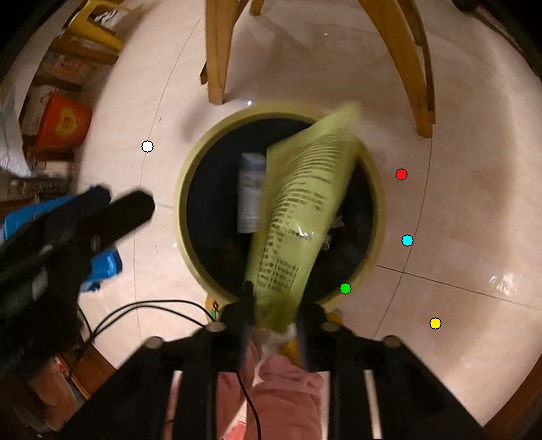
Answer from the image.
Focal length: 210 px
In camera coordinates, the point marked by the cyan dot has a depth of 390 mm.
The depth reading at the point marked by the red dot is 374 mm.
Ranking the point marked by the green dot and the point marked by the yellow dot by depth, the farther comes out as the point marked by the yellow dot.
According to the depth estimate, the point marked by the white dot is 535 mm from the camera.
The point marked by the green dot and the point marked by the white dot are 668 mm apart.
